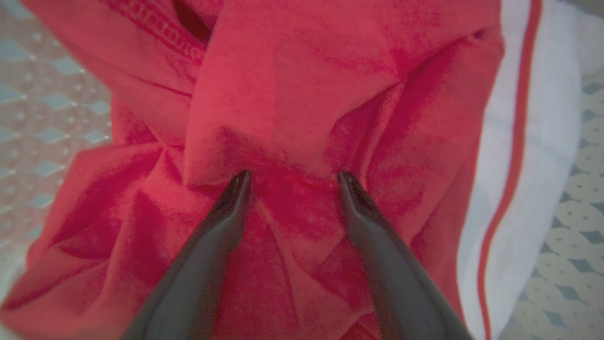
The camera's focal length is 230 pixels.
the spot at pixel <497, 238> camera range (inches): 4
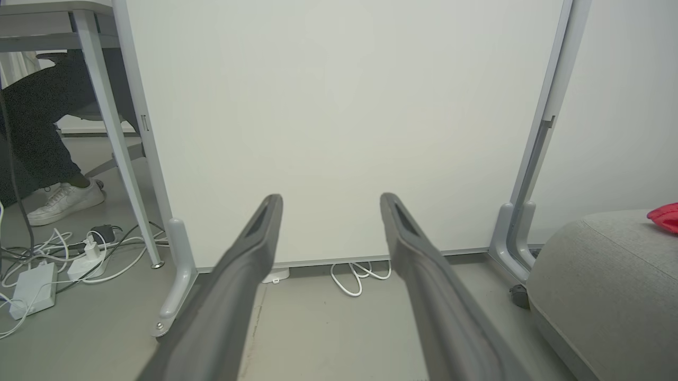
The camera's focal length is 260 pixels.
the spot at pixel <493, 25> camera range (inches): 23
